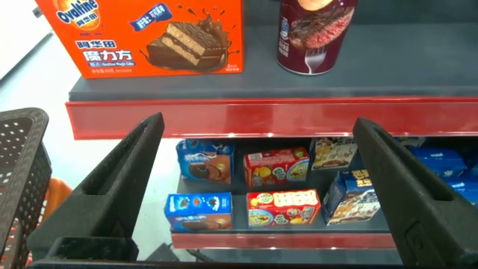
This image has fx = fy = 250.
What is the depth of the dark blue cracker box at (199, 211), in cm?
50.0
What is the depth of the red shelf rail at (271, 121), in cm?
25.7
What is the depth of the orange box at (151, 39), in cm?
23.6
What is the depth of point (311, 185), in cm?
59.3
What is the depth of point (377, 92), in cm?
23.6
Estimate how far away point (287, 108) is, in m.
0.24
